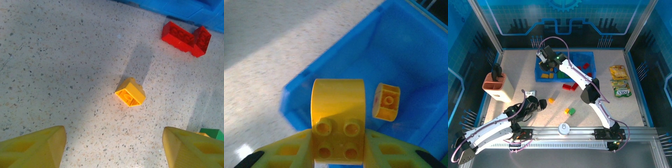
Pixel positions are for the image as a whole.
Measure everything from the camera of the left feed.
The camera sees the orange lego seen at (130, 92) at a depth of 18.3 cm.
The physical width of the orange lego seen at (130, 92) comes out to 4.1 cm.
